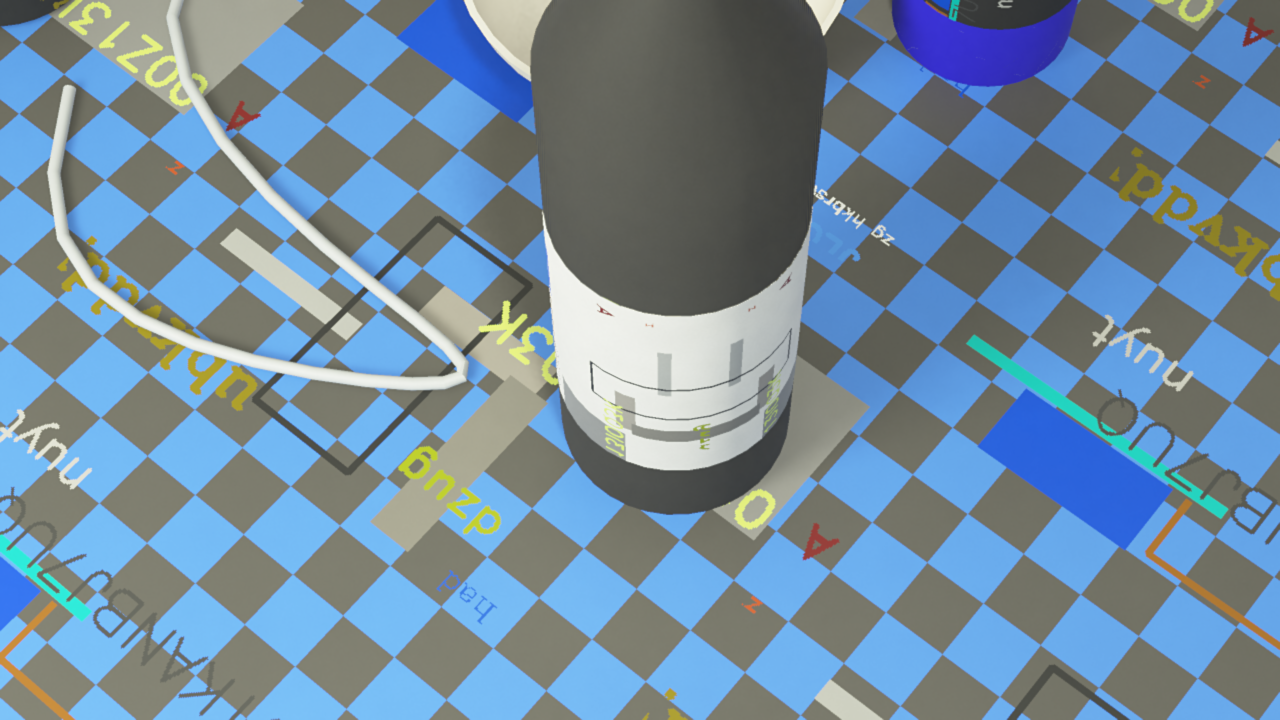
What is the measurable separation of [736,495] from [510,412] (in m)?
0.094

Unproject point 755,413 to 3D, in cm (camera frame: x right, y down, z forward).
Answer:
(4.1, 1.9, 80.2)

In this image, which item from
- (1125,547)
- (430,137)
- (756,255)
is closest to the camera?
(756,255)

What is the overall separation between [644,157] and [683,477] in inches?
8.14

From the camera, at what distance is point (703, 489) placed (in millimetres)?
839

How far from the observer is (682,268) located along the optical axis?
2.272 ft

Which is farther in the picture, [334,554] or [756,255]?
[334,554]

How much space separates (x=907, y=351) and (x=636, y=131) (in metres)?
0.274

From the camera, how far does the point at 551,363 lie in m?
0.887

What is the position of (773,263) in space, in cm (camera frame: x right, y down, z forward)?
(4.2, -3.0, 71.3)

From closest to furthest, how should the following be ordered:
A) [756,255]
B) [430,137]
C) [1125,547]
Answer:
1. [756,255]
2. [1125,547]
3. [430,137]

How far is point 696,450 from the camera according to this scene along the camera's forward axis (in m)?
0.808

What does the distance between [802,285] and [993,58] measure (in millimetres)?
210

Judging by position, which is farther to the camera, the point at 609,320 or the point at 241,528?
the point at 241,528

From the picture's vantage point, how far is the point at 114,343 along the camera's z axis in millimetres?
893

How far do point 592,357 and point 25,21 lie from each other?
1.115ft

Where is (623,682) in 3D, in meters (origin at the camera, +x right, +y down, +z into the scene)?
(-0.006, 0.117, 0.826)

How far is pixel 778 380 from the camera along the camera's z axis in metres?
0.798

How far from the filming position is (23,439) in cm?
87.4

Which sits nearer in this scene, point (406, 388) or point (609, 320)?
point (609, 320)

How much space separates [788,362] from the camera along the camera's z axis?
0.799 m

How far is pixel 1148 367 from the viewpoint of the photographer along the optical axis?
2.899ft

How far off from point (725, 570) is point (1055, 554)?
123mm
